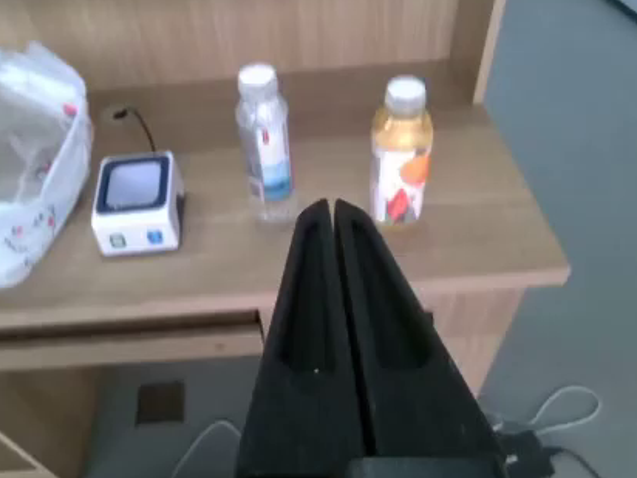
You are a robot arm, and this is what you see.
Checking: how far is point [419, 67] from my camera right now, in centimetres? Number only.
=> 86
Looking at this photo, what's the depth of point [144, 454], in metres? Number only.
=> 1.10
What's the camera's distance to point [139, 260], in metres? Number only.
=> 0.61
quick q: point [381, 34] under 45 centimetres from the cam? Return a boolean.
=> false
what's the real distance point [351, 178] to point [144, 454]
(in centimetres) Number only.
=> 81
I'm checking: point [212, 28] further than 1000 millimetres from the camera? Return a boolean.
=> false
